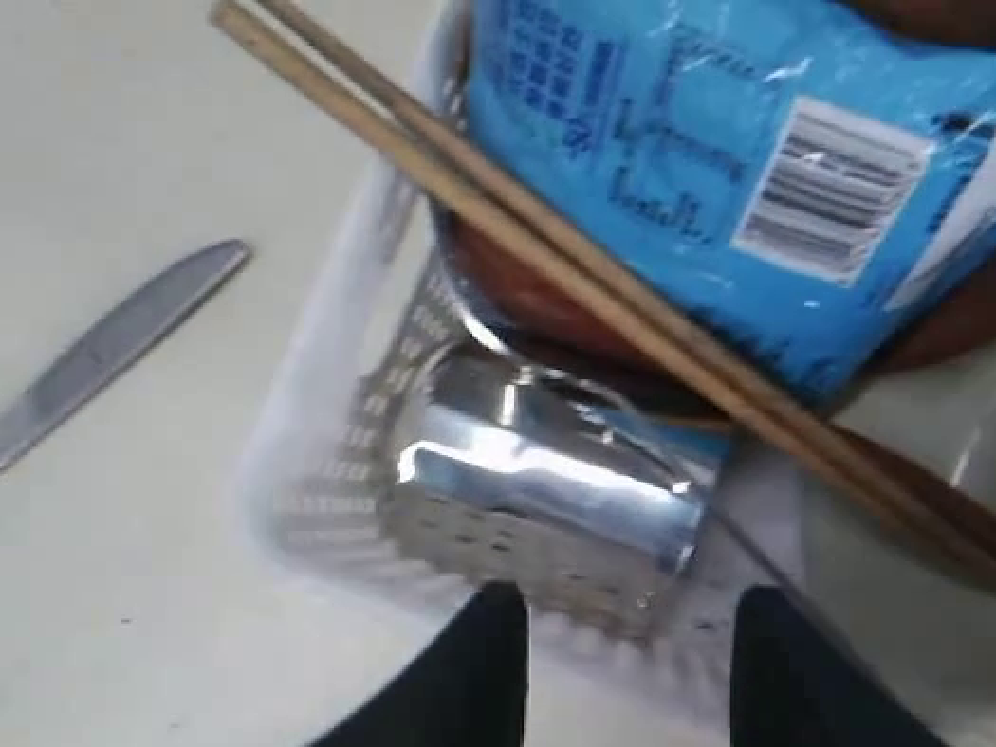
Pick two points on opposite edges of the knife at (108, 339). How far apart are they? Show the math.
Physical size ≈ 1.6 cm
Endpoints: (96, 325), (129, 364)
Size in pixels = √((129 - 96)² + (364 - 325)²) = 51 px
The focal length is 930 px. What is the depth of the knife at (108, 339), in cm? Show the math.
Distance from the camera = focal length · physical size / size in pixels = 930 · 1.6 / 51 = 29.2 cm
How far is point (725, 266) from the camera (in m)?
0.21
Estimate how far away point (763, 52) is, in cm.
17.3
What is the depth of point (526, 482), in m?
0.24
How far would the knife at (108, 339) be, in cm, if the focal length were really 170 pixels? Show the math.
Distance from the camera = focal length · physical size / size in pixels = 170 · 1.6 / 51 = 5.3 cm
